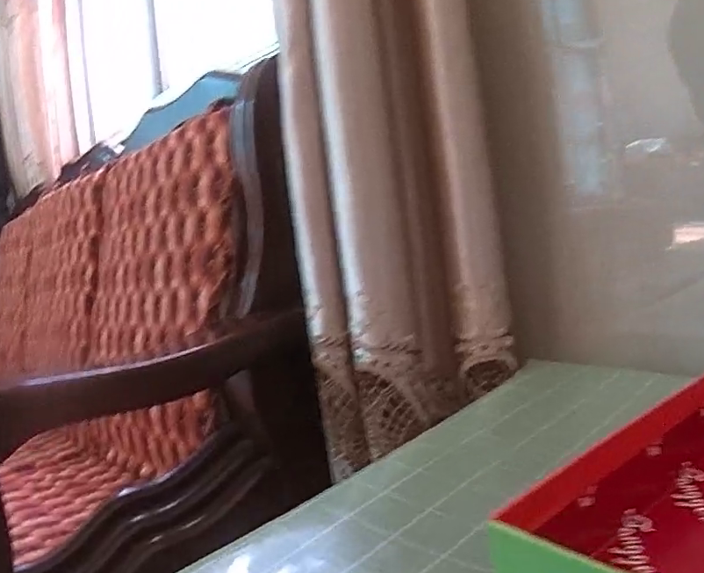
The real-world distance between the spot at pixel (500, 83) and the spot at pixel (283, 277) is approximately 340 mm.
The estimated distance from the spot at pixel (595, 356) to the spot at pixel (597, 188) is 179 mm.
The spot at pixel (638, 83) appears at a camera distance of 578 mm.
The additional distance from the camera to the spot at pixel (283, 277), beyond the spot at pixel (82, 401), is 215 mm.
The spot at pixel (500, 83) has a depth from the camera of 690 mm.
